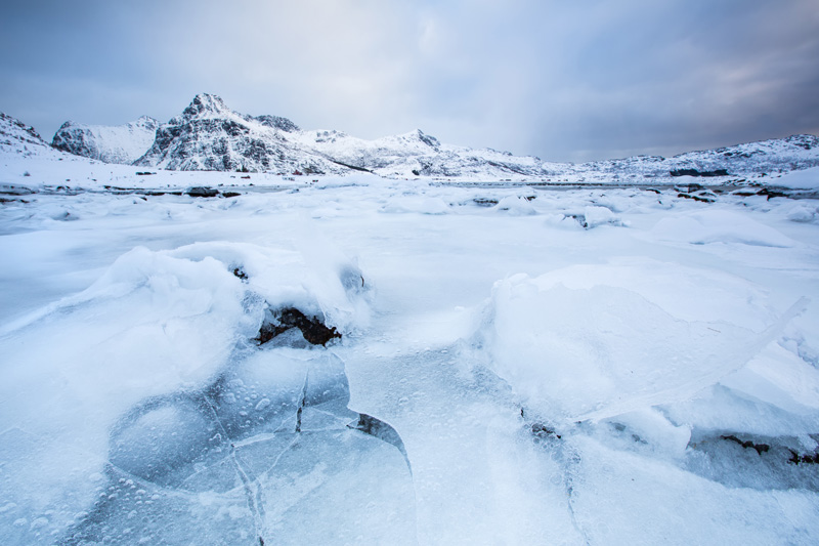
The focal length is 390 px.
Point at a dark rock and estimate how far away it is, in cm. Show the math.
Position in the image: (299, 323)
Opposite edges: (262, 325), (340, 333)
Span in pixels = √((340 − 262)² + (333 − 325)²) = 78 px
Real span ≈ 28.3 cm
Distance = focal length × real span / span in pixels = 390 × 28.3 / 78 = 141.5 cm
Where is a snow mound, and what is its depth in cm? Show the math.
Position in the image: (609, 344)
Opposite edges: (480, 336), (771, 340)
Span in pixels = √((771 − 480)² + (340 − 336)²) = 291 px
Real span ≈ 99.0 cm
Distance = focal length × real span / span in pixels = 390 × 99.0 / 291 = 132.7 cm
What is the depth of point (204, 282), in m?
1.40
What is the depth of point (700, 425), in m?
1.28
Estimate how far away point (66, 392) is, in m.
1.31
